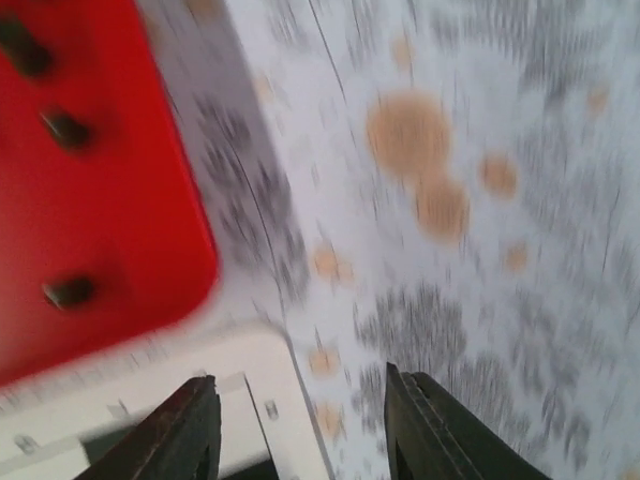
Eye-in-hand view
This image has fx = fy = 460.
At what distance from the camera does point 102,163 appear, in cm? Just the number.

19.6

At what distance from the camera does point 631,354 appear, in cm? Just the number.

26.8

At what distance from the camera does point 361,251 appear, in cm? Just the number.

22.8

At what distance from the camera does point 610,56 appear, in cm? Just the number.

27.4

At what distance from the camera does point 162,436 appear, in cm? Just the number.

6.6

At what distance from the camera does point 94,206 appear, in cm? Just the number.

19.5

